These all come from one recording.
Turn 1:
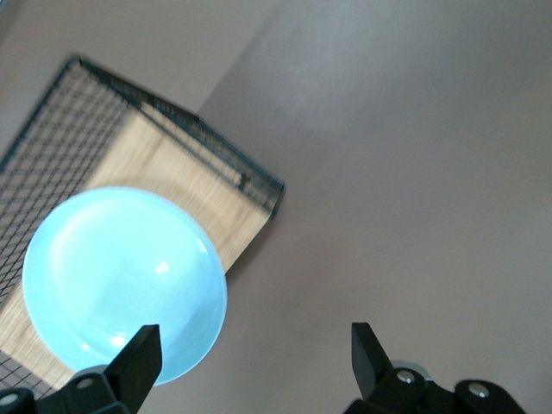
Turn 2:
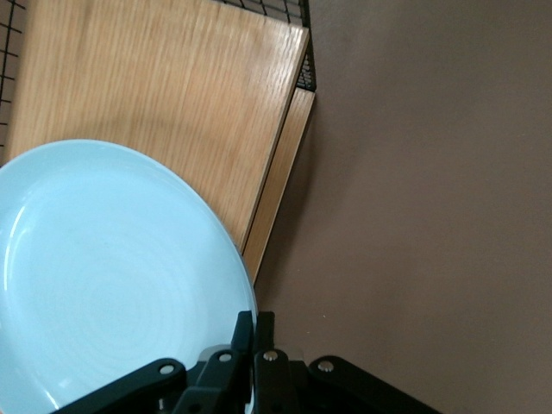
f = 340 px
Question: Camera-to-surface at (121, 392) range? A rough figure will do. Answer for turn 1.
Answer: 11 centimetres

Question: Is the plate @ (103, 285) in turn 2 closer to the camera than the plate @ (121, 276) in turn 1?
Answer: yes

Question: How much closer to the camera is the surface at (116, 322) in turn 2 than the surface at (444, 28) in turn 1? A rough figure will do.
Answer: 24 centimetres

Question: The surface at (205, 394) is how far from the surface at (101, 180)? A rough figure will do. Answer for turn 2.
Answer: 11 centimetres

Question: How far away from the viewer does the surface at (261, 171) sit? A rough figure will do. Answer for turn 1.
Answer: 45 centimetres

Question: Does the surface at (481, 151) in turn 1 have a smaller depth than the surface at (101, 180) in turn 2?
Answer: no

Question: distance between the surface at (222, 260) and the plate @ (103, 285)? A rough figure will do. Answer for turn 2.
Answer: 7 centimetres

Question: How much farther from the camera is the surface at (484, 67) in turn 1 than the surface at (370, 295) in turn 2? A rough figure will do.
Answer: 8 centimetres

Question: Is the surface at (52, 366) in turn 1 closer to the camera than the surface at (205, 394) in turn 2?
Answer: no

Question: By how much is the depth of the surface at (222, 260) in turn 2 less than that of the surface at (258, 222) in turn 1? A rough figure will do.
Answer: 14 centimetres

